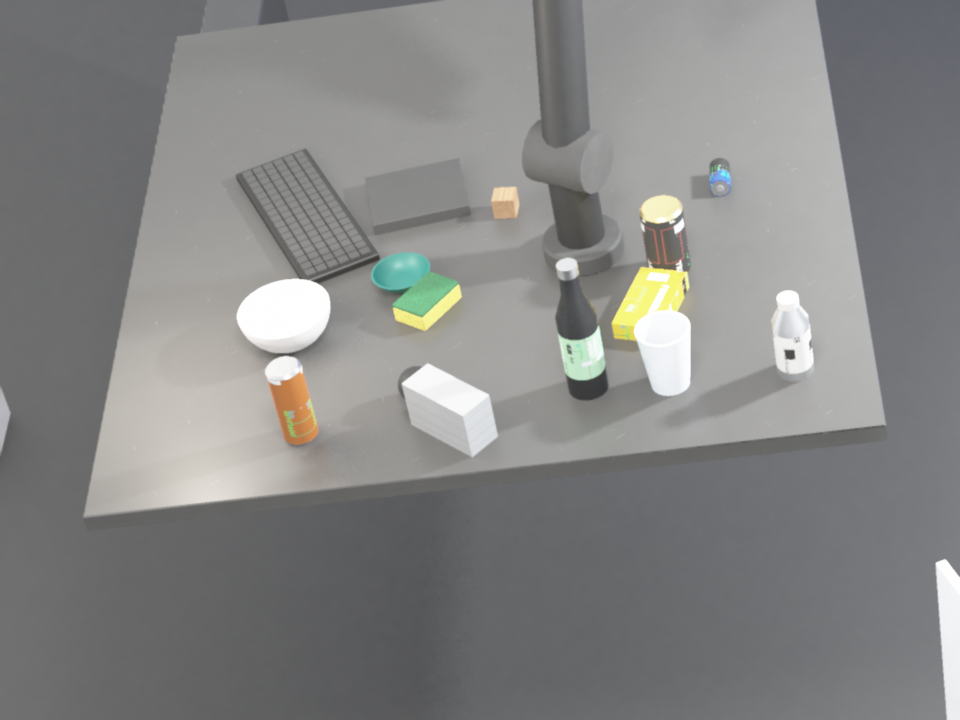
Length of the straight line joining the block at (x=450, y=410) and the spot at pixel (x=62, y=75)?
Roughly 3.00 meters.
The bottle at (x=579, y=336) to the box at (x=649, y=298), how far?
Roughly 0.23 meters.
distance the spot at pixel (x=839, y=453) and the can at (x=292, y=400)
Roughly 1.48 meters.
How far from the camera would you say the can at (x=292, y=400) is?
Roughly 3.71 meters.
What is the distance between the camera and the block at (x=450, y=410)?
Roughly 3.65 meters.
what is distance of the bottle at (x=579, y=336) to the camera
Roughly 3.66 meters.
